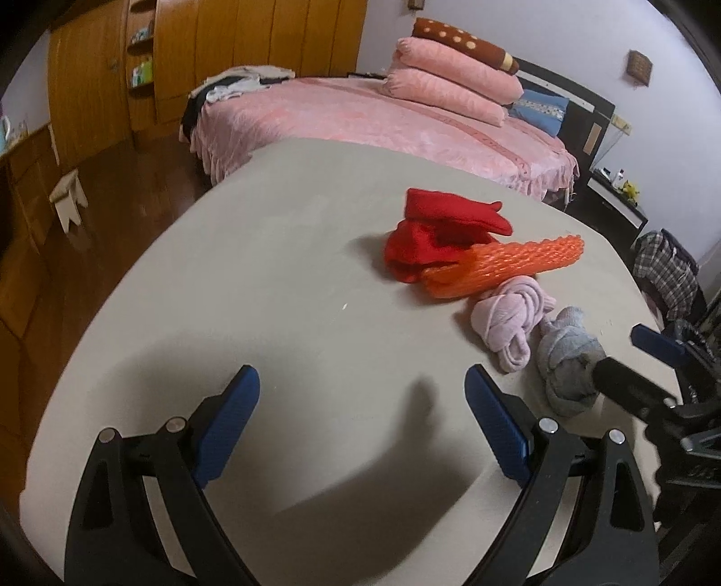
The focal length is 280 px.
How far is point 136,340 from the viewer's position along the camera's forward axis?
0.123 meters

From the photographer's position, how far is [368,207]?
23.9cm

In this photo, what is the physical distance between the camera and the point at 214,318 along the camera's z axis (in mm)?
144

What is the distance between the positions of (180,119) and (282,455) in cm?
296.2

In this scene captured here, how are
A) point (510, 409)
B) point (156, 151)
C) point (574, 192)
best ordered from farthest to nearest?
point (156, 151) → point (574, 192) → point (510, 409)

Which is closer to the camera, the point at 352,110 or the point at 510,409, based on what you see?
the point at 510,409

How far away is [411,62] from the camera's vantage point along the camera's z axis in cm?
91.0

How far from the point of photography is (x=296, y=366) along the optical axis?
0.134 metres

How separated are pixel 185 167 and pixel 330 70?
2.170 meters

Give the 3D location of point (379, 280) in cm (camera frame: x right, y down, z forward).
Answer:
(1.1, -1.1, 18.1)

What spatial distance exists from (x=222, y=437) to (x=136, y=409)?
75 millimetres

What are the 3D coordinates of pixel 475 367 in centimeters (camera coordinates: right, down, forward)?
(4.7, 2.9, 10.6)

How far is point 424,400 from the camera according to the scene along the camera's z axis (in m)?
0.131

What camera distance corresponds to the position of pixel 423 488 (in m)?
0.101

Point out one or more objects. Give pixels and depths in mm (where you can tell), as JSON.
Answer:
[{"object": "knotted grey-blue cloth", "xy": [568, 360], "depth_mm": 123}, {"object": "orange foam net sleeve", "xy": [509, 266]}, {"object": "red cloth", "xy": [433, 234], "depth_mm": 155}, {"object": "beige table", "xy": [271, 270], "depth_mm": 174}, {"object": "knotted pink cloth", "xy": [509, 316], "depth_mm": 140}]

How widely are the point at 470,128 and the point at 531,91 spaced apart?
4.147ft

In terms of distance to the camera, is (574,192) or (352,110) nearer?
(352,110)

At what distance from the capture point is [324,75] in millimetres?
2428
